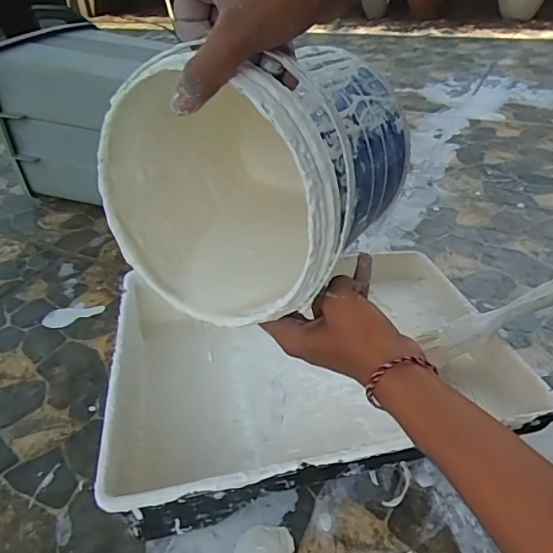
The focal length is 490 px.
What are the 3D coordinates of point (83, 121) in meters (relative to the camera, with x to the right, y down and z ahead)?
(-0.285, -0.228, 0.719)

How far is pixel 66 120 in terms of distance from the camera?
72.7cm

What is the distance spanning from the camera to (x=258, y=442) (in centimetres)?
41.6

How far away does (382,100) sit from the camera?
0.386m

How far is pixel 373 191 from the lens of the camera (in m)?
0.364

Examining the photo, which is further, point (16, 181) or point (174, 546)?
point (16, 181)

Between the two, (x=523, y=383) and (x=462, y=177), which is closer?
(x=523, y=383)

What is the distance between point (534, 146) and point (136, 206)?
2.874 ft

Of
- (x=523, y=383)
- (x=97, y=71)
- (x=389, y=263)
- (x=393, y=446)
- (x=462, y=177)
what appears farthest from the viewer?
(x=462, y=177)

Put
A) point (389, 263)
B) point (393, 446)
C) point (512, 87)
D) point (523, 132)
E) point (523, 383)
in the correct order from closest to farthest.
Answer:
point (393, 446), point (523, 383), point (389, 263), point (523, 132), point (512, 87)

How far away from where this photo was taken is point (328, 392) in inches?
17.86

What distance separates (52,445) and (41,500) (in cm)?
5.6

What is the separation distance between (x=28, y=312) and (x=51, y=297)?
3.6 cm

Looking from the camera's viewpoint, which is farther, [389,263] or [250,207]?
[389,263]

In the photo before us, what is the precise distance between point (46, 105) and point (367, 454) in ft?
2.170

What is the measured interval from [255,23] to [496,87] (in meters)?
1.283

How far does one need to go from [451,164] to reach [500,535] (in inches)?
31.10

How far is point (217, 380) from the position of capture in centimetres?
49.0

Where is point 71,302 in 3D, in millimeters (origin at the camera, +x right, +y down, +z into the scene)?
(-265, 33, 631)

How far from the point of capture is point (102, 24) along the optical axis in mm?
2224

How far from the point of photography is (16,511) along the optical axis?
403 mm

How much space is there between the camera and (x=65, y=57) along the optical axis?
70.6cm

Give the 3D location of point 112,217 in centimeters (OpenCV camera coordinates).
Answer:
(-12.4, -4.5, 36.9)
